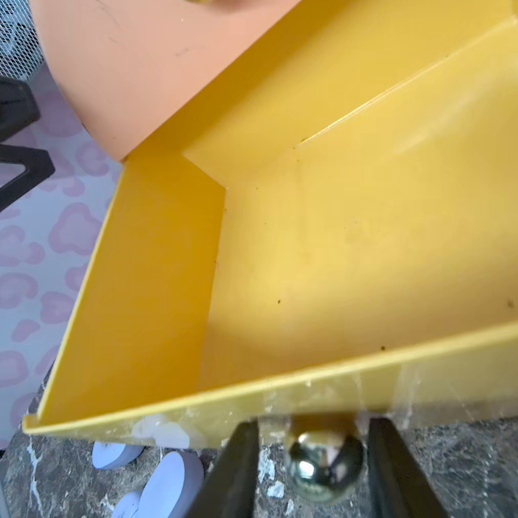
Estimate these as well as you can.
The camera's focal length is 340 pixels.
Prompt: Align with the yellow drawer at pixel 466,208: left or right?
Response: Right for the yellow drawer at pixel 466,208.

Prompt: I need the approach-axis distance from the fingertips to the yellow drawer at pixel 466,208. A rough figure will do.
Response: Roughly 7 cm.

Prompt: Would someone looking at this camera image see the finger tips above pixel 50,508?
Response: Yes.

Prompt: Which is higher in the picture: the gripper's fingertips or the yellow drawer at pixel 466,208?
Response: The yellow drawer at pixel 466,208 is higher in the picture.

